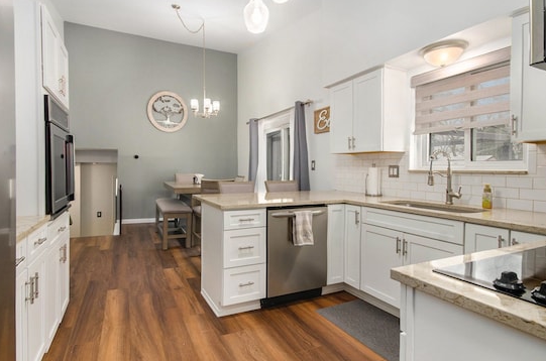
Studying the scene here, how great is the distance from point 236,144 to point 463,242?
5405mm

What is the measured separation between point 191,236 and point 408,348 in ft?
12.7

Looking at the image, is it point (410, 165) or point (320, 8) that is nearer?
point (410, 165)

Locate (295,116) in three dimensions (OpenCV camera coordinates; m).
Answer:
(0.30, -0.91, 4.49)

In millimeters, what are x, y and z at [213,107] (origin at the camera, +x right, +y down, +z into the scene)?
(-972, -1178, 5021)

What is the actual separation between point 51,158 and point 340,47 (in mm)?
2783

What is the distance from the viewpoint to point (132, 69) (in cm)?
580

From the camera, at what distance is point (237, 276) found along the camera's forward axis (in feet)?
7.67

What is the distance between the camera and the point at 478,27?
7.09 ft

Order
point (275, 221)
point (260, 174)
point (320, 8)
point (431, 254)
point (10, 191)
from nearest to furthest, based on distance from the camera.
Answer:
point (10, 191) → point (431, 254) → point (275, 221) → point (320, 8) → point (260, 174)

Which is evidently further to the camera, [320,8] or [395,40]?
[320,8]

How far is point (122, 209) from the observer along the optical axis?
226 inches

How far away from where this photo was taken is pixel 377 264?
8.10 ft

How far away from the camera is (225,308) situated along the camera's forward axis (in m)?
2.34

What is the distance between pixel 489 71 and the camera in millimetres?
2430

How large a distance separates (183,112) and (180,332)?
4.96 m

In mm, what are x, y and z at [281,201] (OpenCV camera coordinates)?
(59, 170, 2544)

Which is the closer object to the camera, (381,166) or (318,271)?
(318,271)

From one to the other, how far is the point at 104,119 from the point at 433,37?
5.32m

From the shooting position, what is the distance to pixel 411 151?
3.00m

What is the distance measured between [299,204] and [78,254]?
310 cm

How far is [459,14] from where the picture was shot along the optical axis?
2220mm

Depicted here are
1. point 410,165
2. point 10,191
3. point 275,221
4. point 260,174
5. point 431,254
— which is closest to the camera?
point 10,191
